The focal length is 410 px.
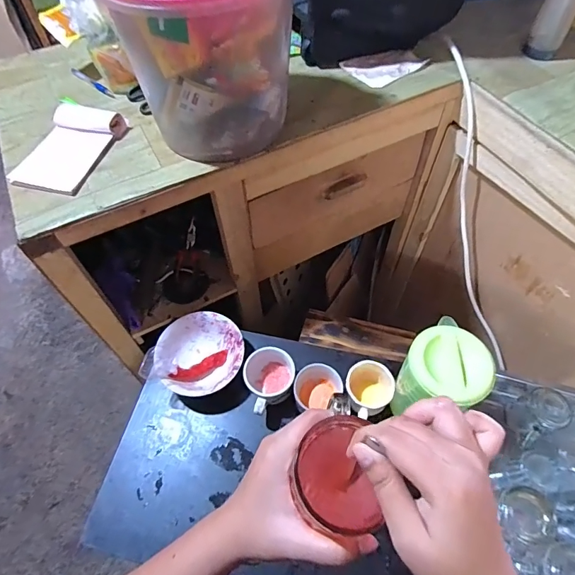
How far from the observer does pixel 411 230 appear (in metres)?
1.037

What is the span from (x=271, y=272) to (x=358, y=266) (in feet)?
0.830

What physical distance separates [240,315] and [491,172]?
59.6cm

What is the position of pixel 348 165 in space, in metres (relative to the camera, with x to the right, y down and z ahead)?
(0.114, -0.230, 0.763)

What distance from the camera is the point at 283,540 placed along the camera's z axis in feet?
0.988

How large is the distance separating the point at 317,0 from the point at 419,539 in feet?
2.411

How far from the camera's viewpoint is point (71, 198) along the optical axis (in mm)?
590

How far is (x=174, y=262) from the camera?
0.870 m

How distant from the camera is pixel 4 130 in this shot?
679 millimetres

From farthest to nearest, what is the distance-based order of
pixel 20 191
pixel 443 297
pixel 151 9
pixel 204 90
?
pixel 443 297, pixel 20 191, pixel 204 90, pixel 151 9

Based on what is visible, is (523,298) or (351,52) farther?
(523,298)

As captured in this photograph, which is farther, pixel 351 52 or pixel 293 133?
pixel 351 52

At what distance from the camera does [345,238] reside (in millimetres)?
987

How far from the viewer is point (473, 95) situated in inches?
28.00

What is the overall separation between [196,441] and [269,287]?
0.423m

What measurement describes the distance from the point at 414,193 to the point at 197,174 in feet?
1.760

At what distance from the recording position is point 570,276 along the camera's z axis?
2.372ft

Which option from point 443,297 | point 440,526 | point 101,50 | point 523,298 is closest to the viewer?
point 440,526

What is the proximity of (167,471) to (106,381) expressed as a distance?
0.882 m

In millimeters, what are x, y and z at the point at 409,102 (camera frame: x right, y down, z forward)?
(211, -321, 697)

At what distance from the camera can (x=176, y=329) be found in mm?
745

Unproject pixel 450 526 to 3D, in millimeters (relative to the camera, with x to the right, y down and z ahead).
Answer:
(91, 135, 233)

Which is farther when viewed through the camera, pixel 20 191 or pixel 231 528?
pixel 20 191
